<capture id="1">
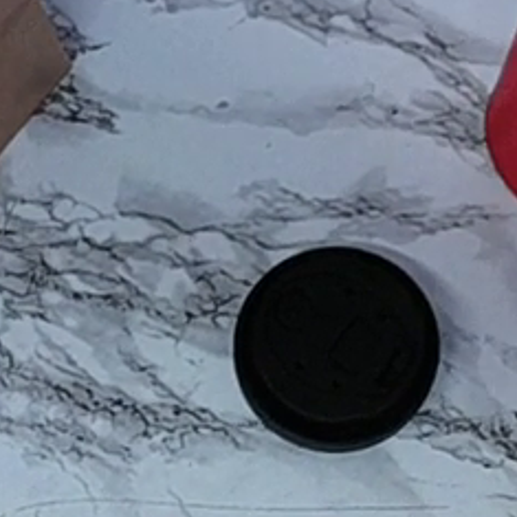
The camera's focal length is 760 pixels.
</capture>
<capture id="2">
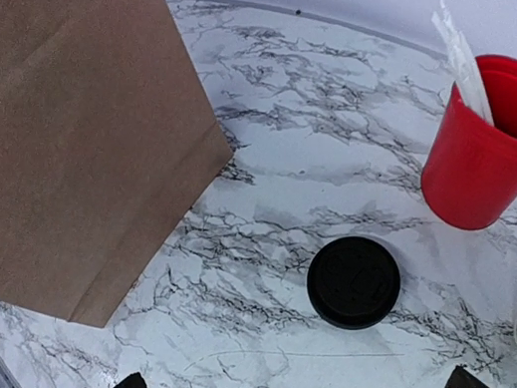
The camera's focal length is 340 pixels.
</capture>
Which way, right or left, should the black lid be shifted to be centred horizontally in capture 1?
left
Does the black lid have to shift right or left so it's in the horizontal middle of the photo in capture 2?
left
